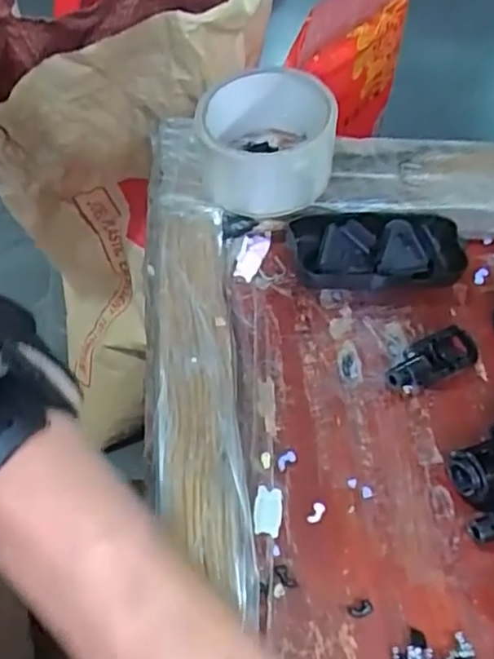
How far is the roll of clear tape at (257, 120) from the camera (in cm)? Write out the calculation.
Endpoints: (265, 69), (265, 218)
True span: about 9.6 cm
Span in the image = 218 - 69 = 149 px
Focal length: about 610 px
Depth = focal length * true span / span in the image = 610 * 9.6 / 149 = 39.3 cm
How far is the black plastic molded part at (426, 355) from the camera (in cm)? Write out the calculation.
Endpoints: (387, 382), (472, 339)
True span: about 5.6 cm
Span in the image = sqrt((472 - 387)^2 + (382 - 339)^2) = 95 px
Depth = focal length * true span / span in the image = 610 * 5.6 / 95 = 36.0 cm
